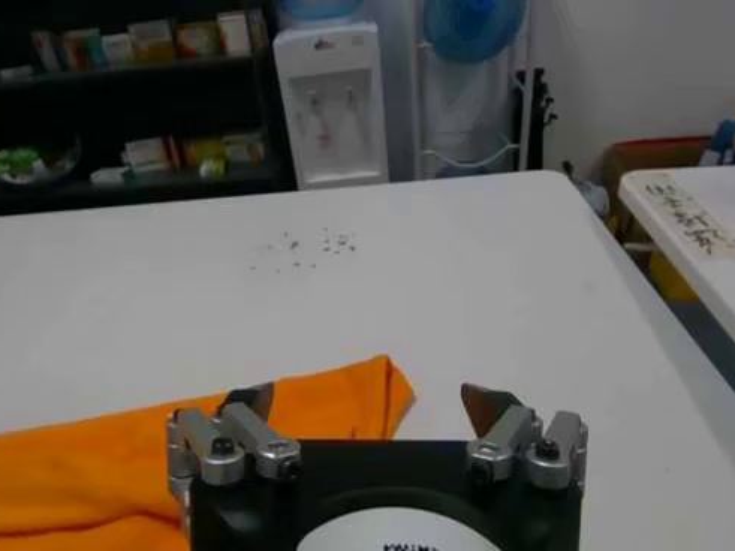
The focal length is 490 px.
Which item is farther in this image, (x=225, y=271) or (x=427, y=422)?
(x=225, y=271)

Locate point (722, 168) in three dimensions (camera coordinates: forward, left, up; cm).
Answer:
(52.0, -36.6, 11.1)

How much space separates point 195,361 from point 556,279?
0.330m

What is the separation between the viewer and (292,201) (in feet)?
2.149

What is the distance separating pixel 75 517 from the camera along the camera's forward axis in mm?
288

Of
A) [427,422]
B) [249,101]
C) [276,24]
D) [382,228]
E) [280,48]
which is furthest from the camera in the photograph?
[249,101]

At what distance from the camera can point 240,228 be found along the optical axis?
23.87 inches

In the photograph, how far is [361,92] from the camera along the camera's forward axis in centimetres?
144.5

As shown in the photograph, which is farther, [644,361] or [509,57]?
[509,57]

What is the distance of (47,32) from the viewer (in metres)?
1.647

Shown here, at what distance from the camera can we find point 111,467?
31.8 centimetres

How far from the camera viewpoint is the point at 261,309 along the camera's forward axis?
0.460 metres

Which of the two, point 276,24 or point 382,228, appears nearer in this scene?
point 382,228

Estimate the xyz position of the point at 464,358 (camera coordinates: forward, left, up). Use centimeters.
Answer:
(38.3, -7.5, -6.4)

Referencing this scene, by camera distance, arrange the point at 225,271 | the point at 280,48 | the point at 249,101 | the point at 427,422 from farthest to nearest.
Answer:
1. the point at 249,101
2. the point at 280,48
3. the point at 225,271
4. the point at 427,422

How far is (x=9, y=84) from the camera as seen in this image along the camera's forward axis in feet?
5.006

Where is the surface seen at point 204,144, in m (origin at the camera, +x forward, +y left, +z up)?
(1.791, 0.606, 0.486)

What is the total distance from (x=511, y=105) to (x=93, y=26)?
1.515 meters

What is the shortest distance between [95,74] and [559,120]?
1614 millimetres

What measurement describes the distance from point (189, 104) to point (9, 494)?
1.729 metres

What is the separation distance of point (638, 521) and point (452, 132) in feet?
5.721

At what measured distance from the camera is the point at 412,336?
0.411 metres

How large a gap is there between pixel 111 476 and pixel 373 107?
52.36 inches
